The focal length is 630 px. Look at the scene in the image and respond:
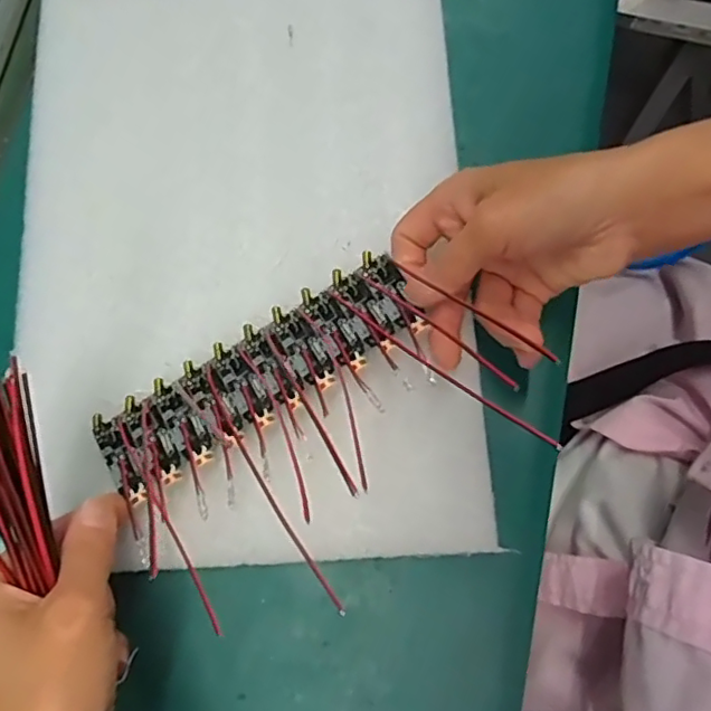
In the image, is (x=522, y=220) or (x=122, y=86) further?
(x=122, y=86)

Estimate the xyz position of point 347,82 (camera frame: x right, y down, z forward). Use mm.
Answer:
(-4, -145, 334)

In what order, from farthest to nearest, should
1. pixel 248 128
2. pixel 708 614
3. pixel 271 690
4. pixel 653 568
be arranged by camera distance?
pixel 248 128, pixel 271 690, pixel 653 568, pixel 708 614

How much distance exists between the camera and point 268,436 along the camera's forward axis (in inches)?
10.82

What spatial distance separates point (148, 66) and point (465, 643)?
328 mm

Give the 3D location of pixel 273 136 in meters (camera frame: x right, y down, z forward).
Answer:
(-0.043, -0.114, 0.330)

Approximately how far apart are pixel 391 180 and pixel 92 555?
0.215 metres

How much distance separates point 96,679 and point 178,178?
0.745 feet

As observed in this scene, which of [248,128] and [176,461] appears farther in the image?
[248,128]

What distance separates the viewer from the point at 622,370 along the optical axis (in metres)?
0.395

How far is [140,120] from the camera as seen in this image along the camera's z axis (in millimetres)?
328

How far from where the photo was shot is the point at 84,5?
1.141 feet

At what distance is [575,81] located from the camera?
347 mm

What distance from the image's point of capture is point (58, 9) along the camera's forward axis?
34.8cm

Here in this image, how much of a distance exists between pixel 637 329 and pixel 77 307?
0.398 meters

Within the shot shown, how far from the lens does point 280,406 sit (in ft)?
0.910

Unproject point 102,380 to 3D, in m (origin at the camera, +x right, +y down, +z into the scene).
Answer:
(-0.117, 0.012, 0.292)

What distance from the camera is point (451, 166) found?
314mm

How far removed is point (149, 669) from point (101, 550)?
2.99 inches

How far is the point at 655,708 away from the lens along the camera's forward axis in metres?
0.221

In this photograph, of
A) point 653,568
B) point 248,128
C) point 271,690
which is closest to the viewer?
point 653,568

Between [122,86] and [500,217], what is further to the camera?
[122,86]

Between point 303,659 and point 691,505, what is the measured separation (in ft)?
0.595
